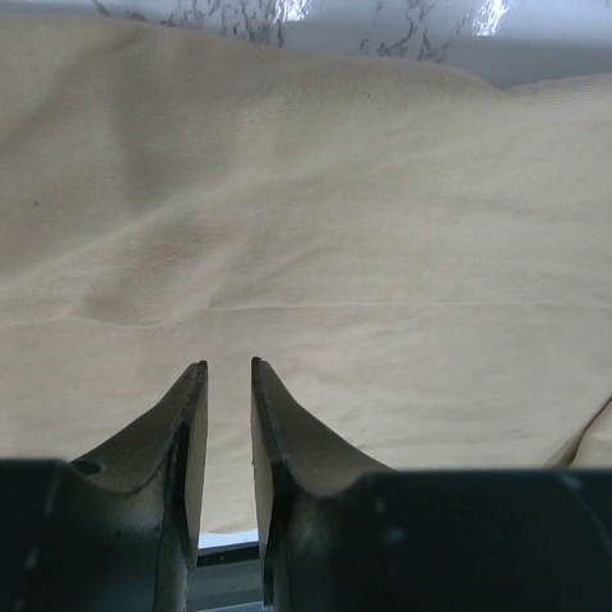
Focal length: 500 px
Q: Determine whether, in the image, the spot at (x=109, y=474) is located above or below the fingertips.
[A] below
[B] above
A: [A]
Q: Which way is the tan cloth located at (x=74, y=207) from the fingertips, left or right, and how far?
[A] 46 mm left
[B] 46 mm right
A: [A]
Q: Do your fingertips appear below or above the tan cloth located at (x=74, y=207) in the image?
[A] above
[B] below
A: [B]
